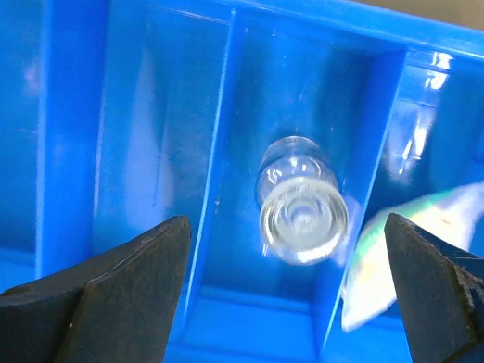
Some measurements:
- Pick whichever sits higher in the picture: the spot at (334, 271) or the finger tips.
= the finger tips
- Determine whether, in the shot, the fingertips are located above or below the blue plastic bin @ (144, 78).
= below
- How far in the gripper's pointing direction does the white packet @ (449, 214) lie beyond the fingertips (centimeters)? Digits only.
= 1.4
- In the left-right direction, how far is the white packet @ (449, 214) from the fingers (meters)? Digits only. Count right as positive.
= 0.076
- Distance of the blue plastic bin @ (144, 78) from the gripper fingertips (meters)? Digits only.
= 0.141
